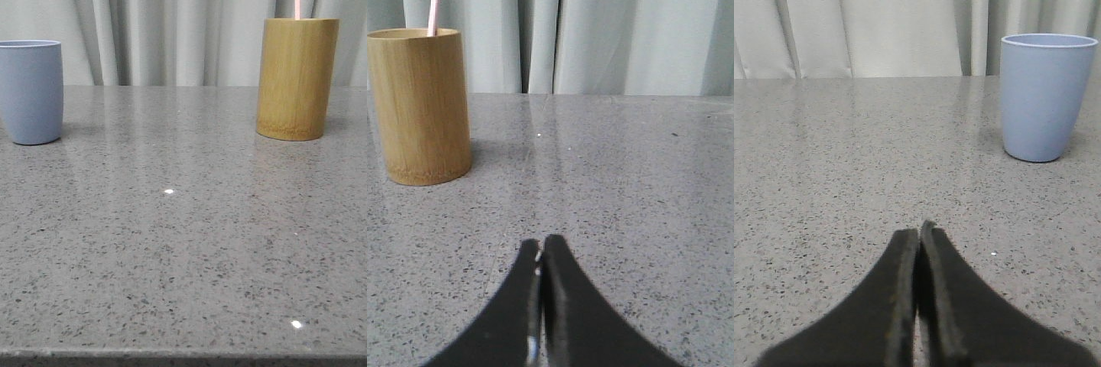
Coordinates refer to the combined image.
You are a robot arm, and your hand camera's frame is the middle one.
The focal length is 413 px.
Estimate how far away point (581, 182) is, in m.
0.375
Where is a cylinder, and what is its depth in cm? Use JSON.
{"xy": [420, 105], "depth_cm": 34.0}
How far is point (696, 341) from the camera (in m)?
0.209
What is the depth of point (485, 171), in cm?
39.7
